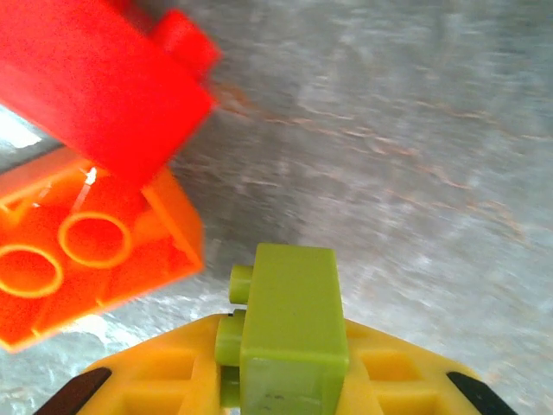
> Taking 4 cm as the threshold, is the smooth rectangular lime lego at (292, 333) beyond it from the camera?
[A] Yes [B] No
A
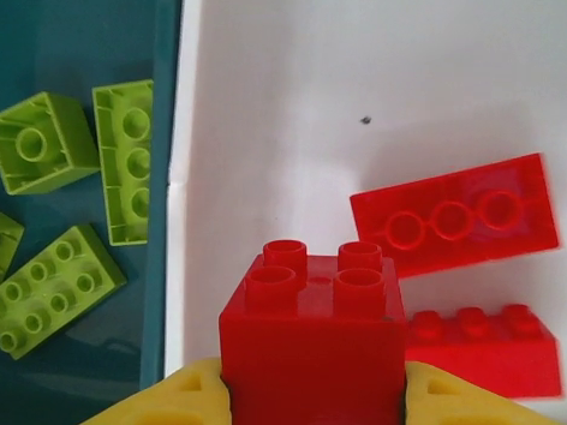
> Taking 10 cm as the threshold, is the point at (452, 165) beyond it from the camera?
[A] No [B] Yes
B
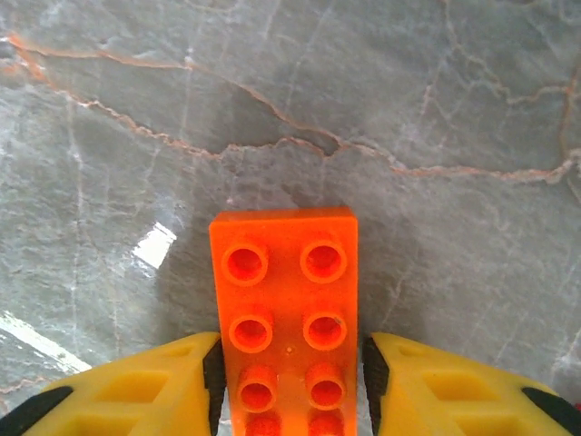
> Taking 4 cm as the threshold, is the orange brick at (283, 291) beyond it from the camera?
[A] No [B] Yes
B
